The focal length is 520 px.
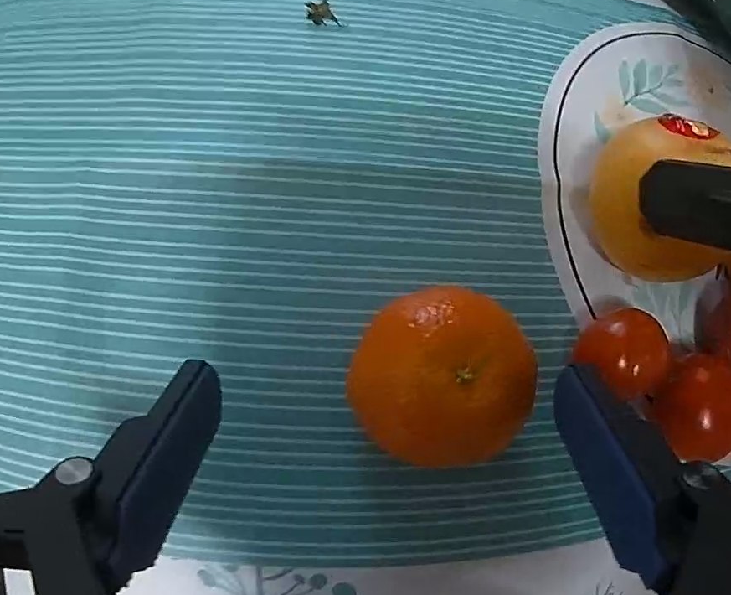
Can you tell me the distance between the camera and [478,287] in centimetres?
15.5

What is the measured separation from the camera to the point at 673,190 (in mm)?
105

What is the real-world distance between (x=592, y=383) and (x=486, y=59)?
13.3 centimetres

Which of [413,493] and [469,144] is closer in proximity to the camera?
[413,493]

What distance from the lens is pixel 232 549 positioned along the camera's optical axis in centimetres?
12.9

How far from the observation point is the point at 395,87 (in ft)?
0.550

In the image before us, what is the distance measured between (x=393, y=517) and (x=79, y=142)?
154 millimetres

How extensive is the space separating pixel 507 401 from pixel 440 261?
0.056 metres

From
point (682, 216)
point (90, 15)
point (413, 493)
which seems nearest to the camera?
point (682, 216)

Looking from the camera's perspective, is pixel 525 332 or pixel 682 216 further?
pixel 525 332

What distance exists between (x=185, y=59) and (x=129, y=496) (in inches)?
5.81

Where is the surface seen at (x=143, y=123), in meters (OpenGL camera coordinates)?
(-0.075, 0.056, -0.153)

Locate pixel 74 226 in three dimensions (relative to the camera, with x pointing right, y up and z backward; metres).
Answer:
(-0.092, 0.020, -0.142)

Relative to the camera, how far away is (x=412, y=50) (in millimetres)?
172

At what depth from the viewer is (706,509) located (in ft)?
0.204

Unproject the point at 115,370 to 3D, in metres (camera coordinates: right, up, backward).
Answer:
(-0.072, -0.023, -0.136)

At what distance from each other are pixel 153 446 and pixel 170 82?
128mm

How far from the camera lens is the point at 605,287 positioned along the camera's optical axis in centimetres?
16.1

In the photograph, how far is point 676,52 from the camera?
0.195 metres

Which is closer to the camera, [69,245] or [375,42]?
[69,245]

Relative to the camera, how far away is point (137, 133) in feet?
0.499

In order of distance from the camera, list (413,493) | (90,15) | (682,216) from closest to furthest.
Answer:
(682,216)
(413,493)
(90,15)
